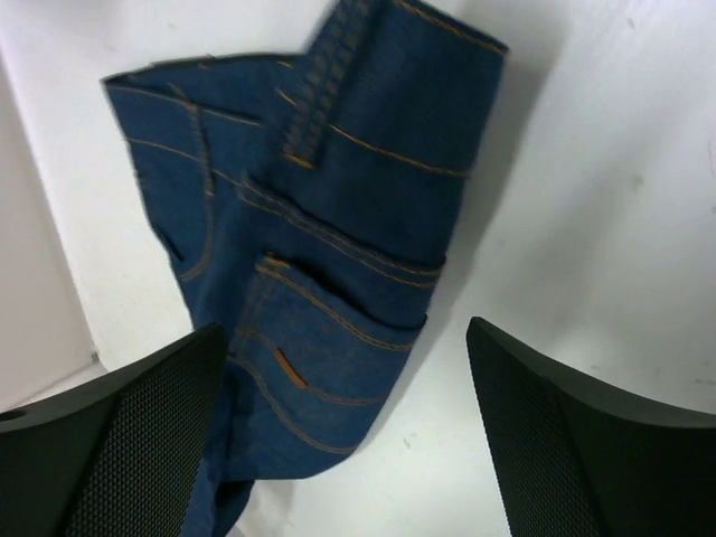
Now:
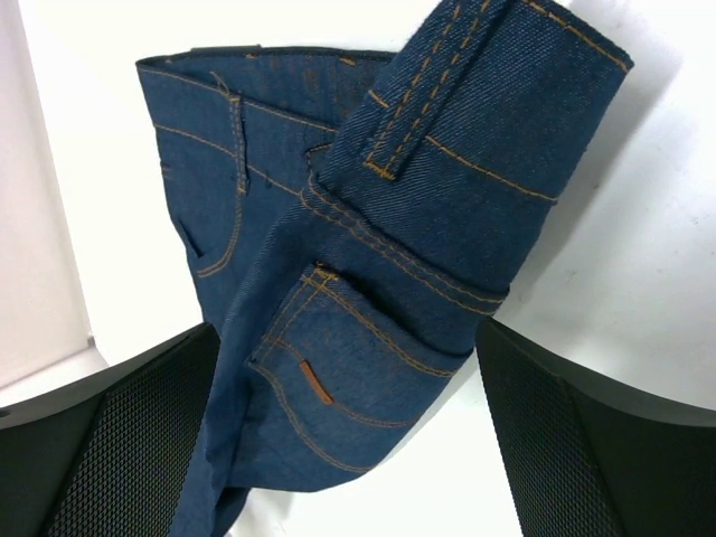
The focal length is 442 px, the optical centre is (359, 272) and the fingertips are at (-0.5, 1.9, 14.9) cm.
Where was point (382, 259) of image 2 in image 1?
[320, 243]
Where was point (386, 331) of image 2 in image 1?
[339, 311]
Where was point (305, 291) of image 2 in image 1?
[263, 280]
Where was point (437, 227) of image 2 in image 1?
[361, 209]
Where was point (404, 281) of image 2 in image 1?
[343, 261]
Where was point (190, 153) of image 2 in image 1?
[161, 163]
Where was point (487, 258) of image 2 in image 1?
[411, 233]
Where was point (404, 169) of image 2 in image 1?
[320, 157]
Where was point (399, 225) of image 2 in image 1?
[328, 209]
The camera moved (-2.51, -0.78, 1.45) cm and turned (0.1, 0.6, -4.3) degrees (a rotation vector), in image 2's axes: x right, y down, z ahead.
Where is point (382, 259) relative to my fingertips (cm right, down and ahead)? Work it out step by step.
In image 1: (320, 243)
Lens distortion: small
Without the rotation = (320, 243) rotated by (-0.1, -0.6, 4.3) degrees = (318, 241)
Disparity in x = 318 − 382 = -64 px
Pixels from centre = 318 − 359 = -41 px
Depth = (focal length × move right − pixels from centre × move ahead) / disparity = (442 × (-2.51) − (-41) × 1.45) / (-64) = (-1109.42 − (-59.45)) / (-64) = -1049.97 / (-64) = 16.4 cm
Right of the camera = (x − centre x) × depth / focal length = (382 − 359) × 16.4 / 442 = 0.9 cm
Down from the camera = (y − centre y) × depth / focal length = (259 − 272) × 16.4 / 442 = -0.5 cm
From the fingertips = (right, down, depth) − fingertips = (0.9, -0.5, 16.4) − (-0.5, 1.9, 14.9) = (1.4, -2.4, 1.5) cm
If I closed now, would that point be between the fingertips? no
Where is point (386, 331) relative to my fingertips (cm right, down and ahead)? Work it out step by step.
In image 1: (339, 311)
Lens distortion: small
Without the rotation = (339, 311) rotated by (-0.1, -0.6, 4.3) degrees = (331, 310)
Disparity in x = 331 − 386 = -55 px
Pixels from centre = 331 − 359 = -28 px
Depth = (focal length × move right − pixels from centre × move ahead) / disparity = (442 × (-2.51) − (-28) × 1.45) / (-55) = (-1109.42 − (-40.6)) / (-55) = -1068.82 / (-55) = 19.4 cm
Right of the camera = (x − centre x) × depth / focal length = (386 − 359) × 19.4 / 442 = 1.2 cm
Down from the camera = (y − centre y) × depth / focal length = (331 − 272) × 19.4 / 442 = 2.6 cm
From the fingertips = (right, down, depth) − fingertips = (1.2, 2.6, 19.4) − (-0.5, 1.9, 14.9) = (1.7, 0.7, 4.5) cm
If I closed now, would that point be between the fingertips? no
